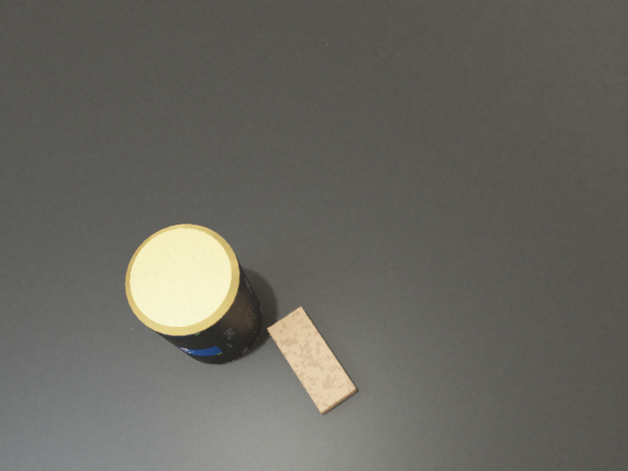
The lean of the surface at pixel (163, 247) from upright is 90°.
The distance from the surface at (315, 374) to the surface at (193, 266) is 129 millimetres.
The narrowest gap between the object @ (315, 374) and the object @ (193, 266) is 6 millimetres.
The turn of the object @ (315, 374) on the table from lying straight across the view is 57°.
